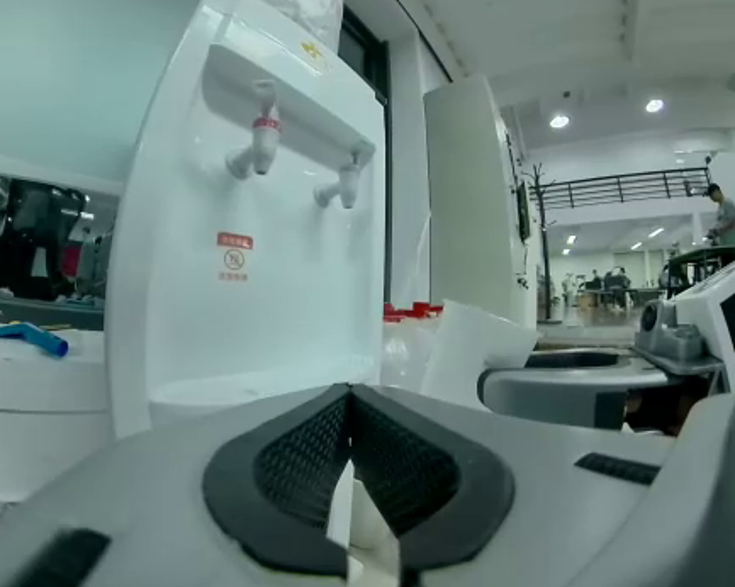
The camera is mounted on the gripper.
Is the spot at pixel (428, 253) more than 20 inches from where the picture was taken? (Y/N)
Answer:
Y
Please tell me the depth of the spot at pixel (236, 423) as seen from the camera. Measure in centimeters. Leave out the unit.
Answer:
7.4
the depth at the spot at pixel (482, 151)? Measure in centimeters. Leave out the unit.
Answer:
115.3
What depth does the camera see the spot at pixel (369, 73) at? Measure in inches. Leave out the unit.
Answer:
60.2
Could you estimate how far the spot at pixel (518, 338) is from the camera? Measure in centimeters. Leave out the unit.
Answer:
14.9
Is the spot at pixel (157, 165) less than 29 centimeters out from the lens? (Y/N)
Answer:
Y
